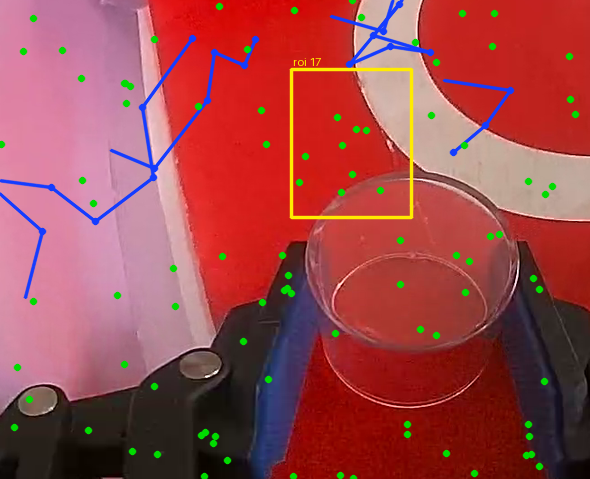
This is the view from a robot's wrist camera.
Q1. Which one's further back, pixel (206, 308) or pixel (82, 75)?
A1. pixel (82, 75)

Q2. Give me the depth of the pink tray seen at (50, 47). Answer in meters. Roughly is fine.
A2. 0.15 metres

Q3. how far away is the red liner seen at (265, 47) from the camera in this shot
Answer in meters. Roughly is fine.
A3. 0.17 metres

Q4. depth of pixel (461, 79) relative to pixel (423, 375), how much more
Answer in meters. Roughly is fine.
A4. 0.05 metres

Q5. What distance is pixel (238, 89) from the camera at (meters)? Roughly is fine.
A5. 0.17 metres

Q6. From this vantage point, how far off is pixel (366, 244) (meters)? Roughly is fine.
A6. 0.10 metres

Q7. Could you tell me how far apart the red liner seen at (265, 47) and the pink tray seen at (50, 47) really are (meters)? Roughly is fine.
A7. 0.07 metres

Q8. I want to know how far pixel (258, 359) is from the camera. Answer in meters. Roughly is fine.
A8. 0.09 metres

